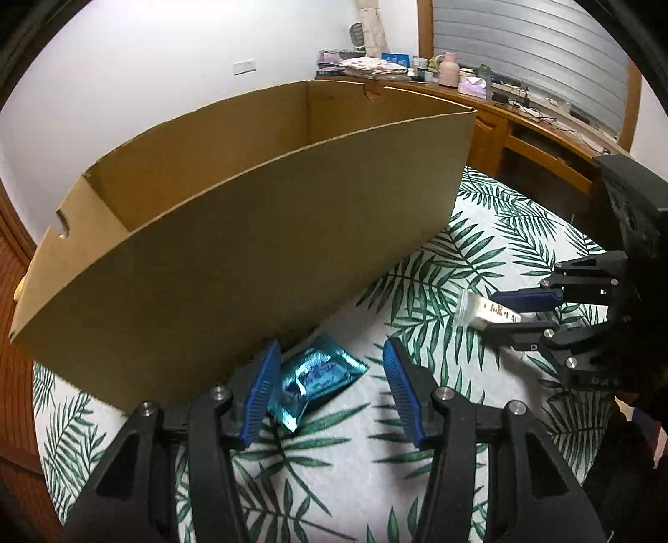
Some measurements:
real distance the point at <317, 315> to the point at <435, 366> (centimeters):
8.5
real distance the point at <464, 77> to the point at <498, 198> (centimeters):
136.4
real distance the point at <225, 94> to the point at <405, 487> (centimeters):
206.4
